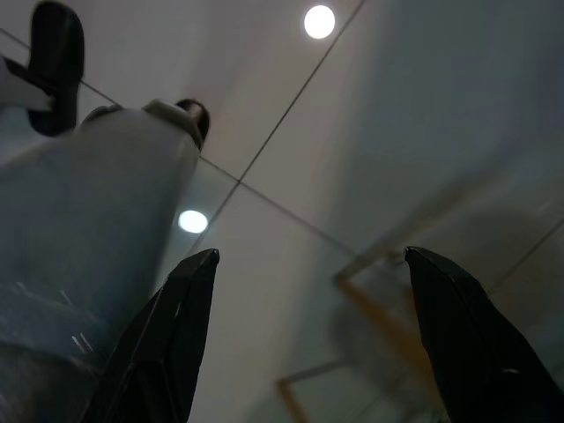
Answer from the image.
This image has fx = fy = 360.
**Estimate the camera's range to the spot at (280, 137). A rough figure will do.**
~58 cm

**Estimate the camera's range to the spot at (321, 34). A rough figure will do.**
~54 cm

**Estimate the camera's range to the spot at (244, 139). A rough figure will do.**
~58 cm

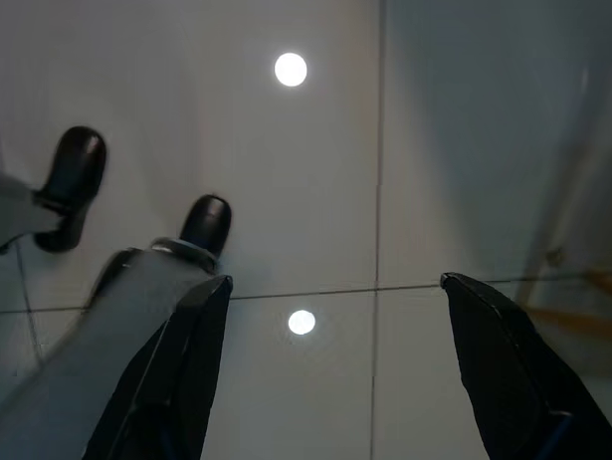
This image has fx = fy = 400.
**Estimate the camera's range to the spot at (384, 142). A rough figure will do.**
~65 cm

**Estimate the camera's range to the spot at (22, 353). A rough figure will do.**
~62 cm

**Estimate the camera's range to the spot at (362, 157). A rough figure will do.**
~65 cm

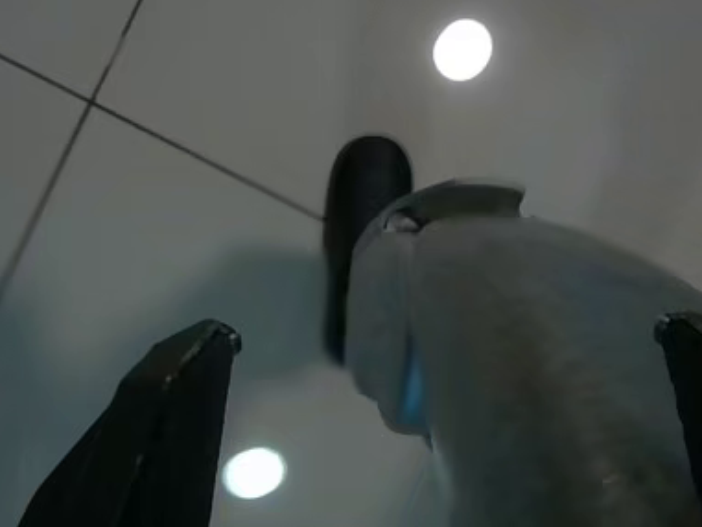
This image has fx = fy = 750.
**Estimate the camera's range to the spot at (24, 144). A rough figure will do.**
~58 cm

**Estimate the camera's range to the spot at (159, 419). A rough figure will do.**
~8 cm

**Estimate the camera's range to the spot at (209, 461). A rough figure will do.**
~10 cm

